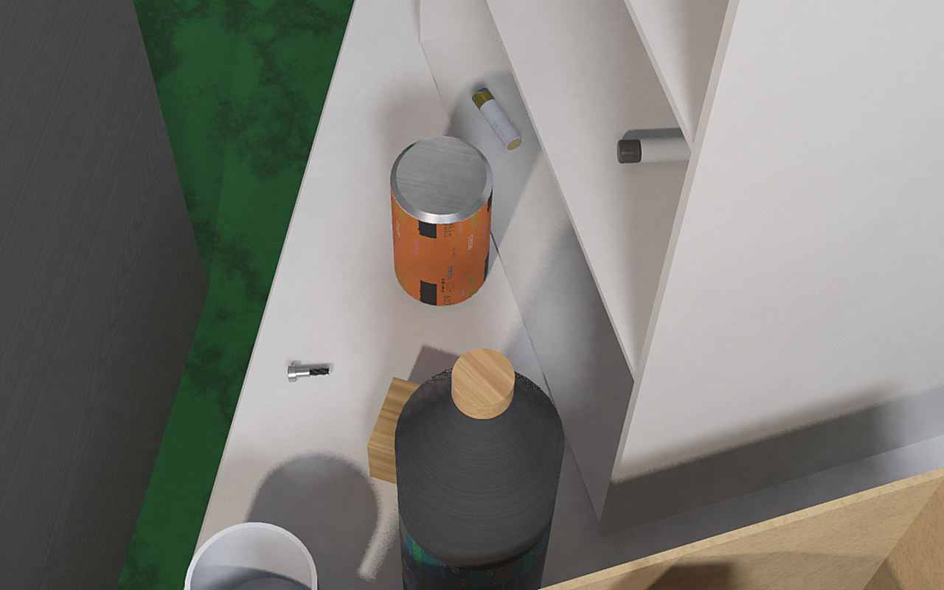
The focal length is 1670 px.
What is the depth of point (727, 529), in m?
1.085
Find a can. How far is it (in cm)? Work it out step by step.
Location: (441, 220)
Edges: (392, 221), (490, 221)
Span in pixels = 490 - 392 = 98 px
Actual span ≈ 6.4 cm
Depth = focal length · actual span / span in pixels = 1670 · 6.4 / 98 = 109.1 cm
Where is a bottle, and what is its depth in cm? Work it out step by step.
Location: (477, 478)
Edges: (396, 469), (560, 469)
Span in pixels = 560 - 396 = 164 px
Actual span ≈ 8.4 cm
Depth = focal length · actual span / span in pixels = 1670 · 8.4 / 164 = 85.5 cm
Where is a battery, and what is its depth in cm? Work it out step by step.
Location: (497, 119)
Edges: (477, 90), (516, 147)
Span in pixels = √((516 - 477)² + (147 - 90)²) = 69 px
Actual span ≈ 5.3 cm
Depth = focal length · actual span / span in pixels = 1670 · 5.3 / 69 = 128.3 cm
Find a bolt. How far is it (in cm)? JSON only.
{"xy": [304, 372], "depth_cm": 112.3}
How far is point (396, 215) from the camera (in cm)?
107.7
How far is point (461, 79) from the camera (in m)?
1.239
